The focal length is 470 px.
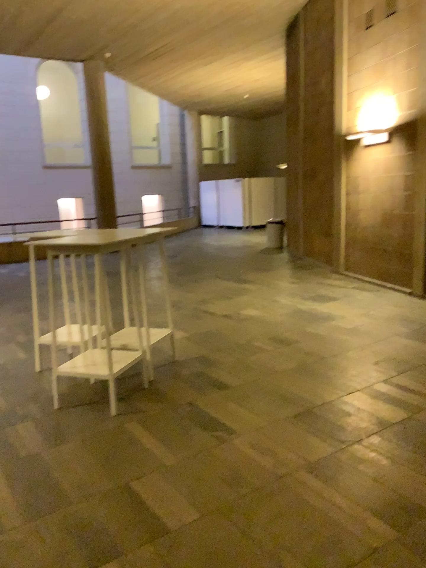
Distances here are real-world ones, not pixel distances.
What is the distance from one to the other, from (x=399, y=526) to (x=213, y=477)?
901 mm

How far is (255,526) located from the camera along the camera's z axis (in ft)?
6.80

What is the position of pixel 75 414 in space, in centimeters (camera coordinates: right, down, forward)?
(-93, 93, 320)

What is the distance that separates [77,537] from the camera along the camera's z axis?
2037 millimetres

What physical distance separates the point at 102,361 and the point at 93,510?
1.33m

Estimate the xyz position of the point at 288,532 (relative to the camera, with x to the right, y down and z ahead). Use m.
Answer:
(0.33, 1.10, 2.03)

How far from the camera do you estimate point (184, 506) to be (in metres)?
2.22

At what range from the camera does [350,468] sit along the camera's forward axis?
97.0 inches

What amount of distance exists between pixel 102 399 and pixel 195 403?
70 cm

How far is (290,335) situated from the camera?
473 cm

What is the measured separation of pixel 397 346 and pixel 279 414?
69.3 inches

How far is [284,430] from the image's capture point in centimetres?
289

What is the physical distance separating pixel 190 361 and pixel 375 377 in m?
1.53

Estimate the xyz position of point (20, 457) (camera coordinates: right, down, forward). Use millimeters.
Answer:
(-1105, 1031, 2707)

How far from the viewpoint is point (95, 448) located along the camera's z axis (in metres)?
2.76

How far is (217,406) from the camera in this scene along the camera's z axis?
325cm

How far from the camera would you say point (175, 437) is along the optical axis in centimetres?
286
